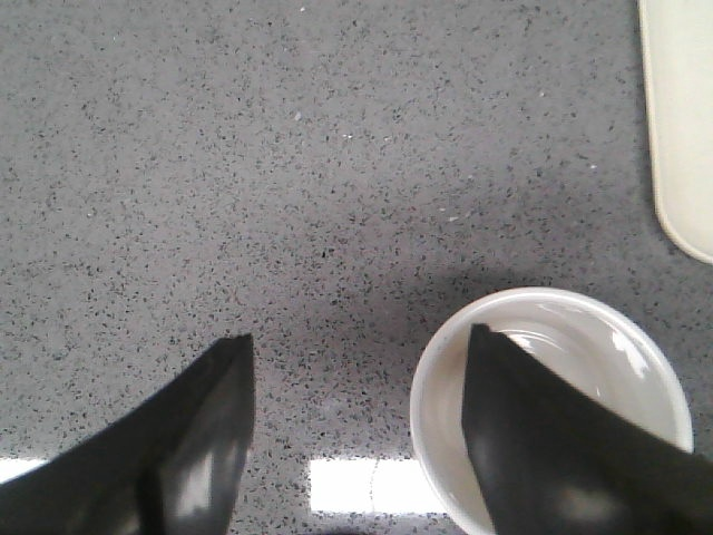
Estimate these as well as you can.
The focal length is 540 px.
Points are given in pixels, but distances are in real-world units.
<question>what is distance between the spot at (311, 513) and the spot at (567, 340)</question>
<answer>158 millimetres</answer>
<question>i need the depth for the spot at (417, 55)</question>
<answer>331 millimetres</answer>
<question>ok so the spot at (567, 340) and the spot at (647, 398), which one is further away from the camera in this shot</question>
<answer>the spot at (567, 340)</answer>
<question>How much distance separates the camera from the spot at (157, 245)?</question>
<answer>334 millimetres</answer>
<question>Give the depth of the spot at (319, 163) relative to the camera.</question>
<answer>327 millimetres</answer>
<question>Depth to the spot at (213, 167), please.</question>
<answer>340 millimetres</answer>
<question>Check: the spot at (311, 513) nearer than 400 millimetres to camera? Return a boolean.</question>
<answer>true</answer>
